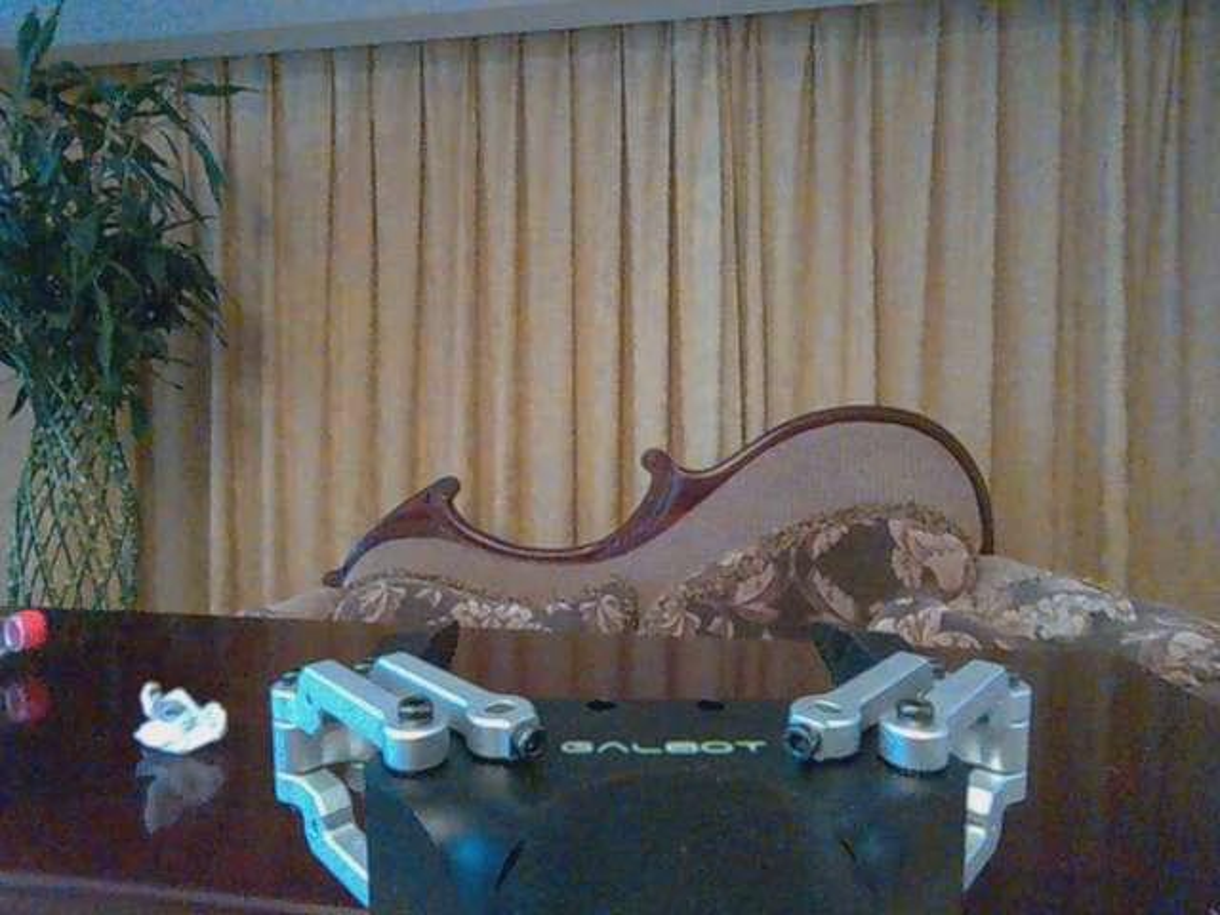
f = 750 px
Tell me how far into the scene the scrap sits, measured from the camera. 46.0cm.
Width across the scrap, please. 4.9cm.
